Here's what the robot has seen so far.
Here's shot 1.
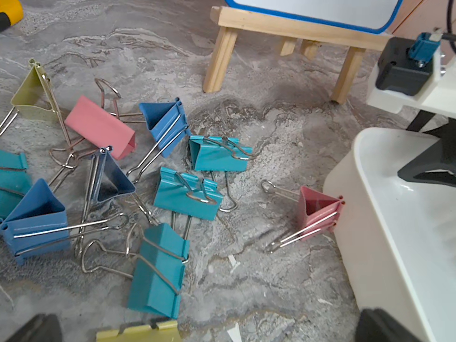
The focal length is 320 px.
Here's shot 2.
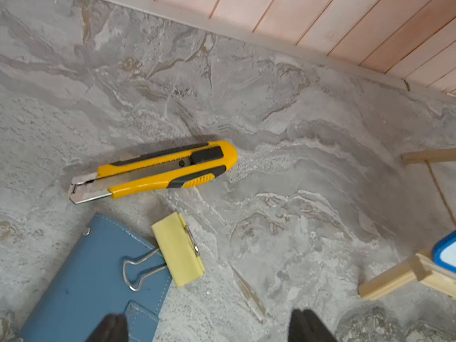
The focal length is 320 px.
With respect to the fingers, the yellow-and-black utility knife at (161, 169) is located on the left.
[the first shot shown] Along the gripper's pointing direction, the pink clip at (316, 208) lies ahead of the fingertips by 148 mm.
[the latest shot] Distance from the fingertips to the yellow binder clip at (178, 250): 157 mm.
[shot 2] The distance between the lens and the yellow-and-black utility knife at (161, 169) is 276 mm.
